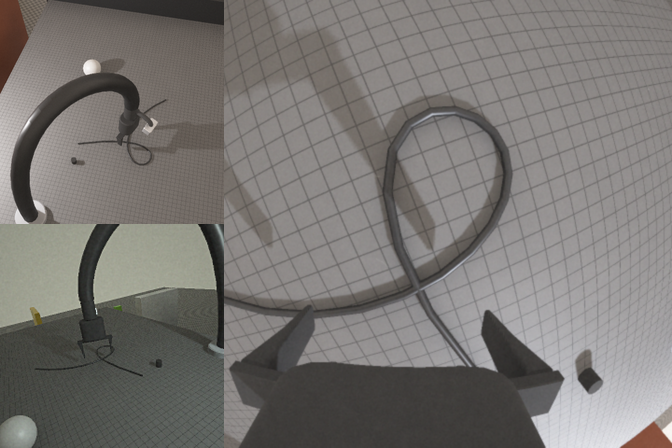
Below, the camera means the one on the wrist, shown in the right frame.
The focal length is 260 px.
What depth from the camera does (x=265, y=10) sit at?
3.62 inches

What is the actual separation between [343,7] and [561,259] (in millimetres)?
202

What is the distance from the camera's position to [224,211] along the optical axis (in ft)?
0.370

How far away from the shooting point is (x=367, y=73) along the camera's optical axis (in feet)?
0.380

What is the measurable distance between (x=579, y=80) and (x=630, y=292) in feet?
0.551

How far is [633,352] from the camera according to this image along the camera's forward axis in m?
0.205

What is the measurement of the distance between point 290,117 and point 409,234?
0.299ft

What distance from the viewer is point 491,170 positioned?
13.8 centimetres

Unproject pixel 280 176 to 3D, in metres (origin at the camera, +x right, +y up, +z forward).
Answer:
(-0.088, 0.026, 0.117)

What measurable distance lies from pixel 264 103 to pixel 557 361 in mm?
269

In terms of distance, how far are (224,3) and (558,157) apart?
0.804 ft

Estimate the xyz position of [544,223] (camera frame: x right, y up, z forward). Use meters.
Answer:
(0.058, 0.000, 0.151)

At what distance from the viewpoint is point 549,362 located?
6.98 inches

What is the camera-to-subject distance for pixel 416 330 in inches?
5.86

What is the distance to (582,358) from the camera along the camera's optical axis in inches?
7.31

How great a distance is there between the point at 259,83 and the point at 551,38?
0.179 m

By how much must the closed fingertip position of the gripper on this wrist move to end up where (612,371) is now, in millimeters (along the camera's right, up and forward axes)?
(199, -97, 84)

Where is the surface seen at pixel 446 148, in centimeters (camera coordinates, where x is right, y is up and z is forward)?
(0.0, 3.9, 13.1)

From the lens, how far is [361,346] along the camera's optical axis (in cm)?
14.5
